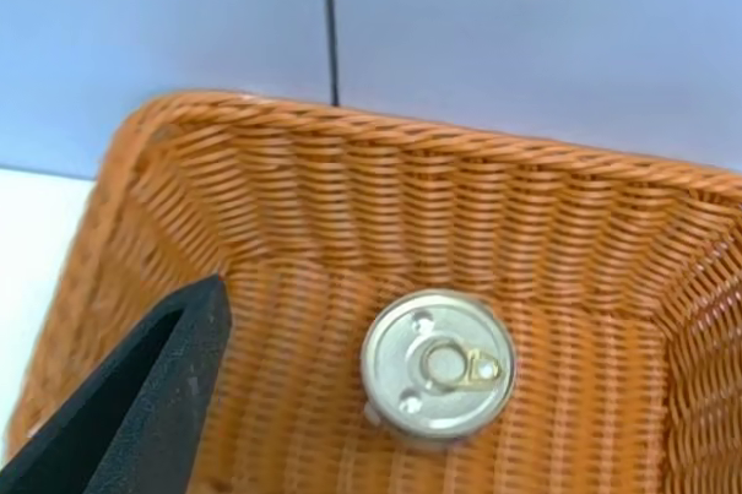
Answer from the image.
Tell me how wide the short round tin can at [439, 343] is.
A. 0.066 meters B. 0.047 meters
A
